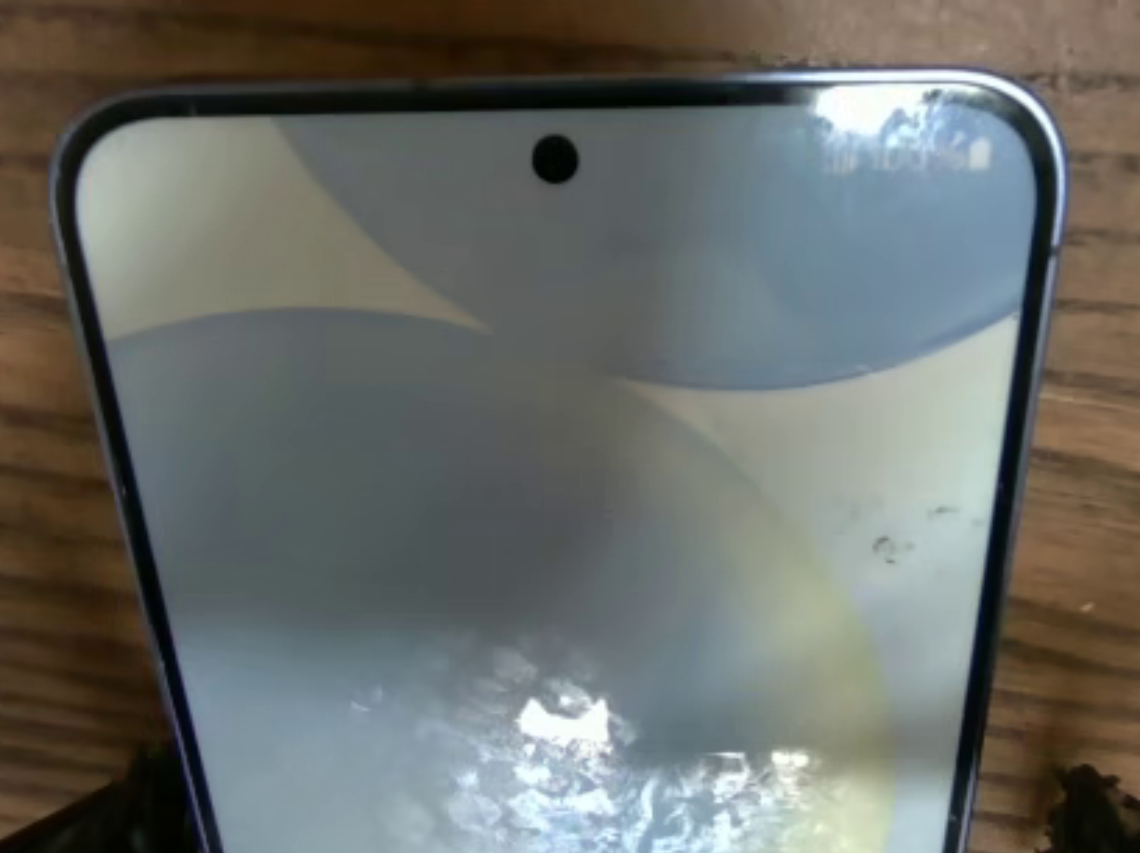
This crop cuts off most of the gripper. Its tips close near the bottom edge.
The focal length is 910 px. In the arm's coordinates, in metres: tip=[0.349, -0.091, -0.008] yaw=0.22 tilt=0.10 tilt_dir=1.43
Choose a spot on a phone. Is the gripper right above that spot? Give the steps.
Phone: at (561, 349)
Spot straight below the gripper: (620, 823)
Gap right in the image ≈ -0.006 m
Gap up in the image ≈ 0.051 m
Image right, in the arm's axes = (cos(yaw), sin(yaw)) = (cos(0.22), sin(0.22)) = (0.976, 0.218)
Image up, in the arm's axes = (-sin(yaw), cos(yaw)) = (-0.218, 0.976)
Move = gap right × image right + gap up × image up = -0.006 × (0.976, 0.218) + 0.051 × (-0.218, 0.976) = (-0.017, 0.048) m
Goal = tip + move = (0.349, -0.091) + (-0.017, 0.048) = (0.332, -0.043) m
Length of the move = √((-0.017)² + 0.048²) = 0.051 m
Lined up (within 0.02 m)? 0.051 ≥ 0.02, so no
